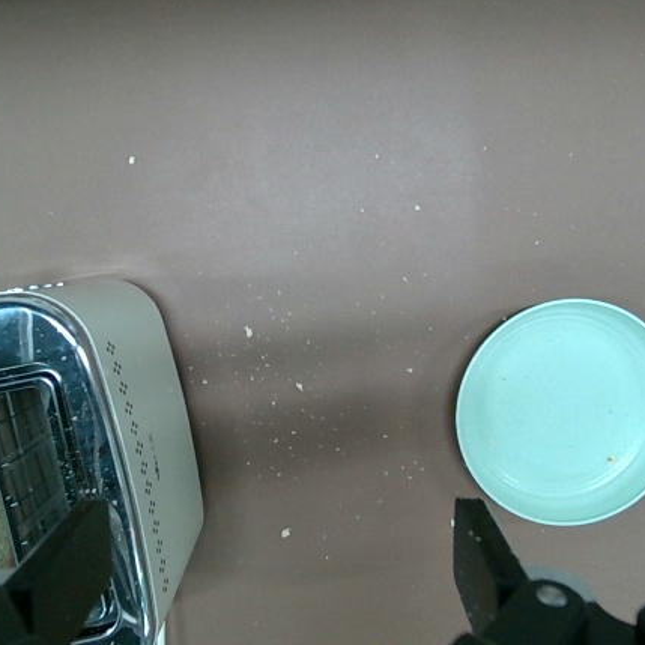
When the blue plate at (572, 393) is dragged toward the photo's centre, which side of it leads, left or right?

left

Which direction, left or right, do you sweep the toaster at (56, 375) to get it closer to the gripper, as the camera sees it?

right

